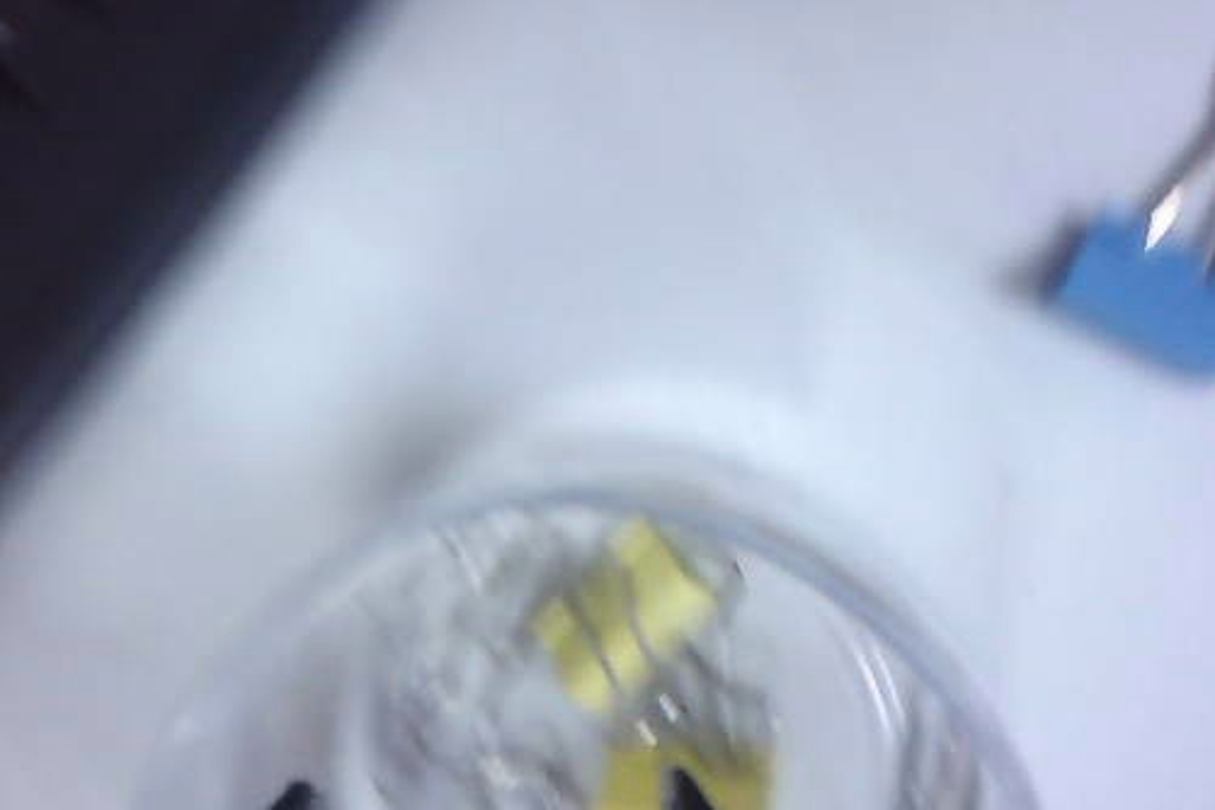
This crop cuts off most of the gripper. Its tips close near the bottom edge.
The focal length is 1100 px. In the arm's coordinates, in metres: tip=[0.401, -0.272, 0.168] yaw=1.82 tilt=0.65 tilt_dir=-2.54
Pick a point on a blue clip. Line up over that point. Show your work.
Blue clip: at (1150, 289)
Going straight down, the gripper lands at: (676, 658)
Gap right in the image ≈ 0.069 m
Gap up in the image ≈ 0.057 m
Image right, in the arm's axes = (cos(yaw), sin(yaw)) = (cos(1.82), sin(1.82)) = (-0.247, 0.969)
Image up, in the arm's axes = (-sin(yaw), cos(yaw)) = (-0.969, -0.247)
Move = gap right × image right + gap up × image up = 0.069 × (-0.247, 0.969) + 0.057 × (-0.969, -0.247) = (-0.072, 0.053) m
Goal = tip + move = (0.401, -0.272) + (-0.072, 0.053) = (0.329, -0.219) m
Length of the move = √((-0.072)² + 0.053²) = 0.089 m
Lined up already (within 0.02 m)? 0.089 ≥ 0.02, so no
